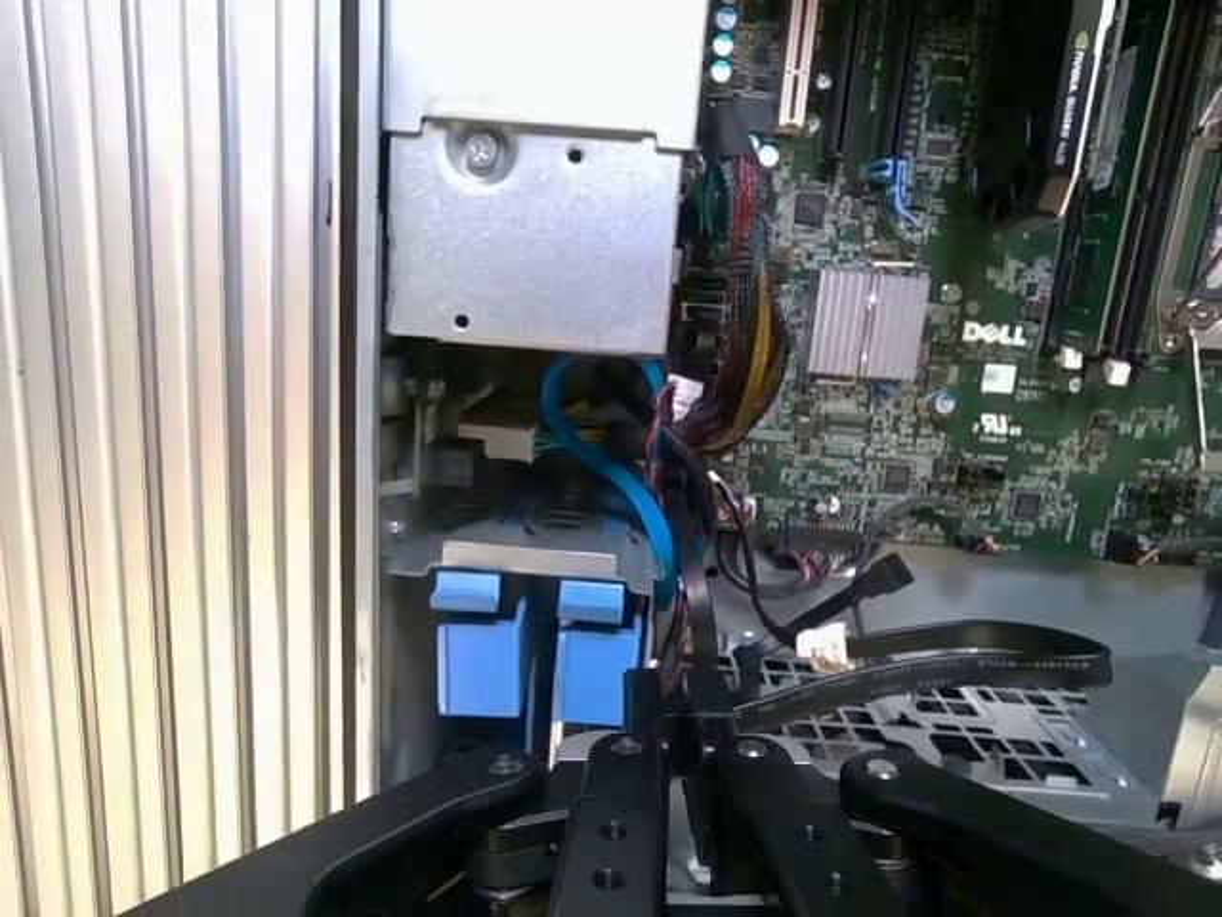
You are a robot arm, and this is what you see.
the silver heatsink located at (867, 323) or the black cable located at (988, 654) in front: the black cable
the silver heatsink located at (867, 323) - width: 42 millimetres
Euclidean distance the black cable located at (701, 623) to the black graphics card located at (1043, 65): 201 millimetres
